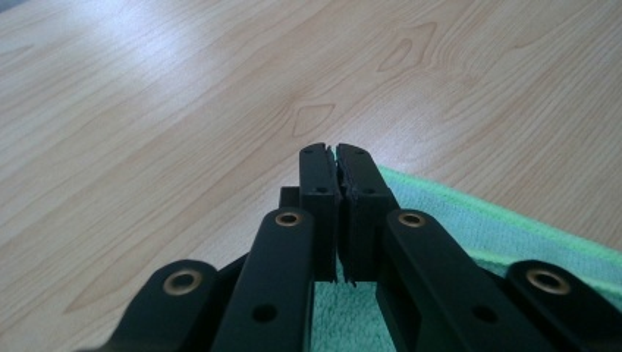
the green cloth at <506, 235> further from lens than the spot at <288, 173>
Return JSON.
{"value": false}
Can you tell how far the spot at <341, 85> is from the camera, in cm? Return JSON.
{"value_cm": 18.6}
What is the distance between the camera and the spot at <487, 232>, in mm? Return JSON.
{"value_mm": 136}
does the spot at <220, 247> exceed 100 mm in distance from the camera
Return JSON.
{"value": true}
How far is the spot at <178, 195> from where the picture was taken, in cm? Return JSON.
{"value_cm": 15.5}
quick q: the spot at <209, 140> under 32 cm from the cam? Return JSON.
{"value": true}
